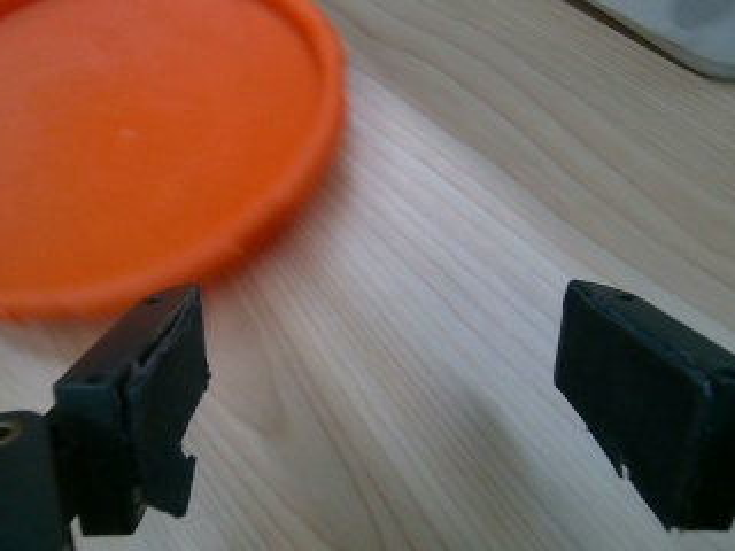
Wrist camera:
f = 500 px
pixel (x=653, y=396) camera range (m)	0.072
depth to pixel (x=382, y=60) (m)	0.181
straight-line distance pixel (x=423, y=255) to pixel (x=187, y=44) (m)	0.121
camera-to-pixel (x=423, y=255) distance (m)	0.147
closer: pixel (x=563, y=70) or pixel (x=357, y=239)	pixel (x=357, y=239)
pixel (x=187, y=44) camera depth (m)	0.182
